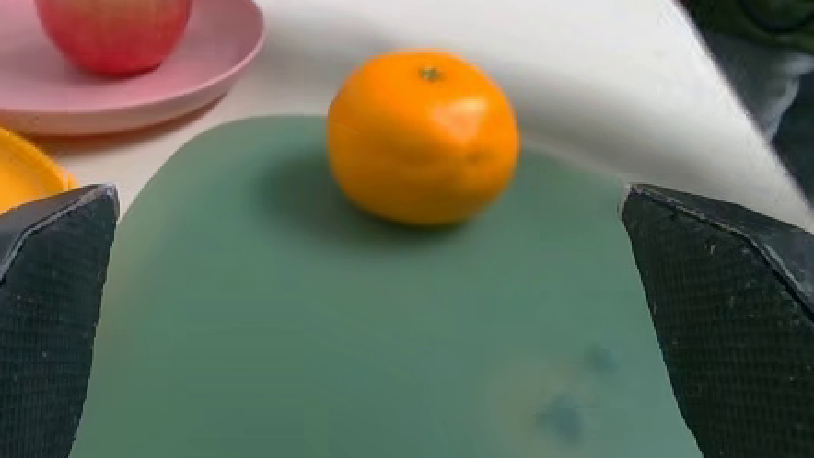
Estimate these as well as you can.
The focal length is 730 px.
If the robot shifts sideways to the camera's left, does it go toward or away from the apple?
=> toward
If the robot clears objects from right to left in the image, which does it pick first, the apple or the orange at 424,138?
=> the orange
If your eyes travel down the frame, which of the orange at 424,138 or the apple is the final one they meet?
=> the orange
